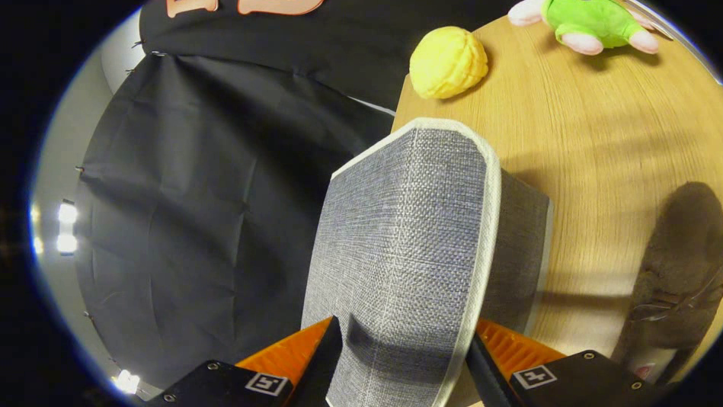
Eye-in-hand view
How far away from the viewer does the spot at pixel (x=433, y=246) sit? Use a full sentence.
The spot at pixel (x=433, y=246) sits 11.4 centimeters from the camera.
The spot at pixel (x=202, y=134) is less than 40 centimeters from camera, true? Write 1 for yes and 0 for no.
0
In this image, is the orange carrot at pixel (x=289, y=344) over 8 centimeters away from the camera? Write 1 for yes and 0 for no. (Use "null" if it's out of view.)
null
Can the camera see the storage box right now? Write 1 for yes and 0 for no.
1
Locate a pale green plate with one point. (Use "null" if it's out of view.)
null
